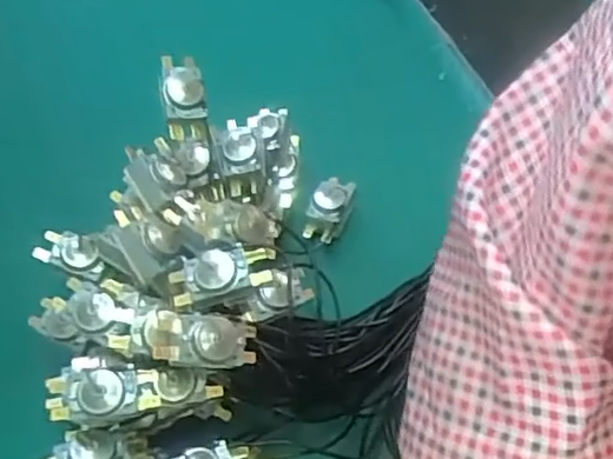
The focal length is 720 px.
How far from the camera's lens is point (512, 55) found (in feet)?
5.42

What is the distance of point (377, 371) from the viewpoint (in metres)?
0.48

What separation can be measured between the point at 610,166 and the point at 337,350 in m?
0.26

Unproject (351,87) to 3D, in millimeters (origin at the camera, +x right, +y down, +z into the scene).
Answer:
(48, -149, 757)

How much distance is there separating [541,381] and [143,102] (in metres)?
0.65

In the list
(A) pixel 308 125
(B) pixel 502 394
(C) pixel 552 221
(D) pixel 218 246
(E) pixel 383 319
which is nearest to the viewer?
(C) pixel 552 221

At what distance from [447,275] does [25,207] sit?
61.6cm

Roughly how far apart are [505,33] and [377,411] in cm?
142.2

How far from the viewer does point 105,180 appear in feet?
2.87

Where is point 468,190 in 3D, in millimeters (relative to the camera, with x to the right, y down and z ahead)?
(79, -19, 349)

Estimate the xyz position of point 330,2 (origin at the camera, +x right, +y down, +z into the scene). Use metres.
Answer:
(0.025, -0.231, 0.734)

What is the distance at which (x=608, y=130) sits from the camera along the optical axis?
0.842ft

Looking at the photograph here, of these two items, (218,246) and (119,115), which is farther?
(119,115)

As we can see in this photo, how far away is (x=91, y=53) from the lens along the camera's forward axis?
2.700 feet

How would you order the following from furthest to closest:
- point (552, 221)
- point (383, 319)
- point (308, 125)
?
point (308, 125) → point (383, 319) → point (552, 221)

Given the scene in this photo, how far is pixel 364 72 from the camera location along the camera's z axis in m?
0.74

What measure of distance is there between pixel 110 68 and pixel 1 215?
21.0 centimetres

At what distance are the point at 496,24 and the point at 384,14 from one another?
108.6cm

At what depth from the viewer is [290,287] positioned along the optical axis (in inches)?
17.99

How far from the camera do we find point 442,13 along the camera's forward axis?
64.04 inches

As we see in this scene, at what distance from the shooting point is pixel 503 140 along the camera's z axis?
0.37m

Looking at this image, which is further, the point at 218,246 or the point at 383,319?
the point at 383,319

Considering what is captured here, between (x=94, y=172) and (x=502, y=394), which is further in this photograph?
(x=94, y=172)
